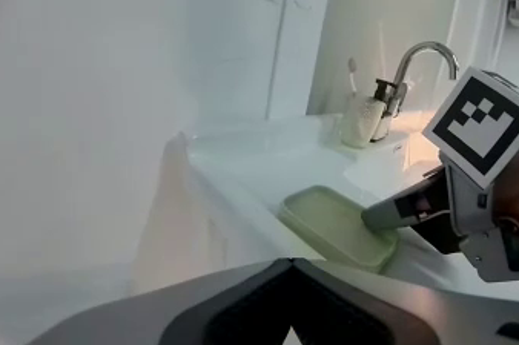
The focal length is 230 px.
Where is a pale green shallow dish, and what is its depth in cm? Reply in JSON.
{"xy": [326, 218], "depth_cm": 24.0}
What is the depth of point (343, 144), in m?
0.460
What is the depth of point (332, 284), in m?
0.084
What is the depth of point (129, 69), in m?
0.235
